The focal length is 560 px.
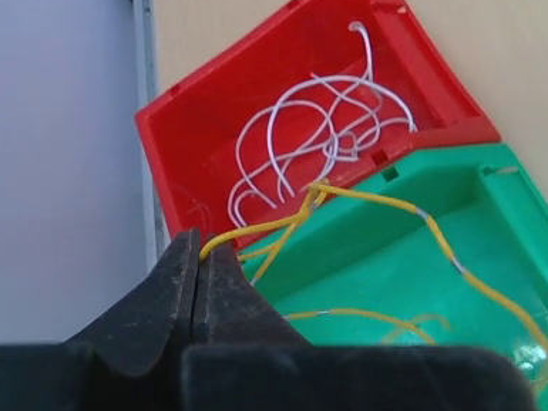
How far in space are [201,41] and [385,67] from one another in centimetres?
16.0

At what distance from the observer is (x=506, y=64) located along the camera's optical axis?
0.335m

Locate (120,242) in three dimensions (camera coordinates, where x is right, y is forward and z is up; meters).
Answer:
(-0.121, 0.431, -0.029)

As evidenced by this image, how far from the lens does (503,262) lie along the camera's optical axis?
309 mm

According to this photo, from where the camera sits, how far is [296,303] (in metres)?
0.348

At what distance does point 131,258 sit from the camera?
0.437 meters

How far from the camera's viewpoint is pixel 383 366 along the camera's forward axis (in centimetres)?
3.4

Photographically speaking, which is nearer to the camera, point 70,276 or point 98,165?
point 70,276

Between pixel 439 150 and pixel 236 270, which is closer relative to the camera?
pixel 236 270

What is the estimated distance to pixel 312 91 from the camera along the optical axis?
37.7 centimetres

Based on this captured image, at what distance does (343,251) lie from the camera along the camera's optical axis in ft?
1.038

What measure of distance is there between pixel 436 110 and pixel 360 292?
113 millimetres

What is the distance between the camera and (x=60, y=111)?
0.410 metres

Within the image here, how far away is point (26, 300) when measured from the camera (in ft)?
1.110

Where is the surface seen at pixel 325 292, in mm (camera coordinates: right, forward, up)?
(30, 343, -52)

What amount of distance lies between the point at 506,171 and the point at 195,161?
7.58 inches

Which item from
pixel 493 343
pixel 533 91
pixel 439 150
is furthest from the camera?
pixel 533 91

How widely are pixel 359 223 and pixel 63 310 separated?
0.676 ft

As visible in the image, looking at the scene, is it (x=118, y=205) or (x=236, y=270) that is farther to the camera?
(x=118, y=205)

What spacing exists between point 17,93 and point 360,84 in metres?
0.237

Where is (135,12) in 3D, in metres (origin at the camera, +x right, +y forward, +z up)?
(-0.132, 0.517, 0.186)

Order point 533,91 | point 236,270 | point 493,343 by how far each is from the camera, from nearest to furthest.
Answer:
point 236,270, point 493,343, point 533,91

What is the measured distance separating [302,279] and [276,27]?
148mm
